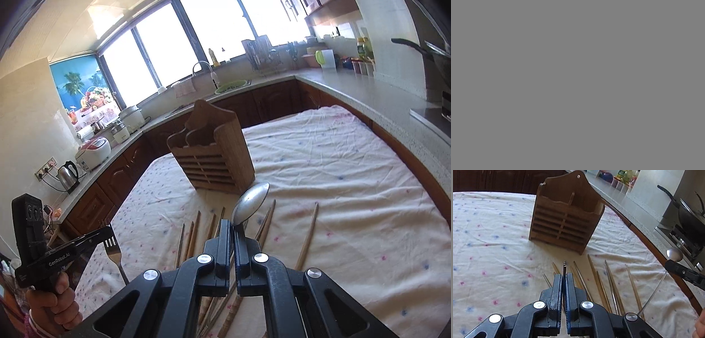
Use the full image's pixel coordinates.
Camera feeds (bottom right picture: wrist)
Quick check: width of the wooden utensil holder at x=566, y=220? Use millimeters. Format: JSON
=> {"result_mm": 145}
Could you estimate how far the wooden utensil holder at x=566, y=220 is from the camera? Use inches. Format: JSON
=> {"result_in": 12.3}
